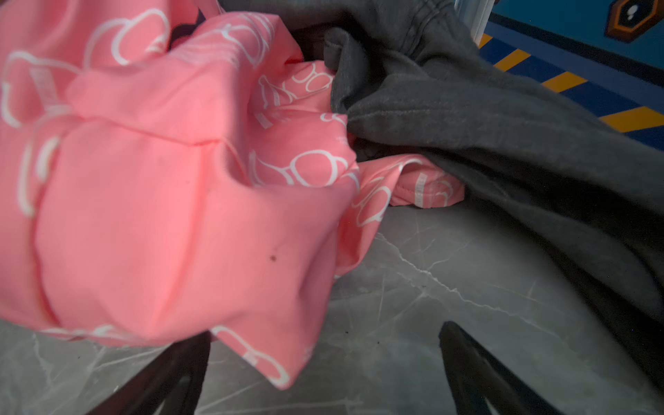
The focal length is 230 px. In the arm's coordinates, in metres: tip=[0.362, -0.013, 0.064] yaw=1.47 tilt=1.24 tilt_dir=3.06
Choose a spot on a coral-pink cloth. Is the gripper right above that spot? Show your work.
Coral-pink cloth: at (132, 114)
Where the gripper would land: (327, 365)
Gap right in the image ≈ -0.050 m
Gap up in the image ≈ 0.034 m
Image right, in the arm's axes = (cos(yaw), sin(yaw)) = (cos(1.47), sin(1.47)) = (0.101, 0.995)
Image up, in the arm's axes = (-sin(yaw), cos(yaw)) = (-0.995, 0.101)
Move = gap right · image right + gap up · image up = -0.050 · (0.101, 0.995) + 0.034 · (-0.995, 0.101) = (-0.039, -0.046) m
Target = tip + move = (0.362, -0.013) + (-0.039, -0.046) = (0.323, -0.059) m
Distance to move = √((-0.039)² + (-0.046)²) = 0.060 m
Lined up (within 0.02 m)? 0.060 ≥ 0.02, so no
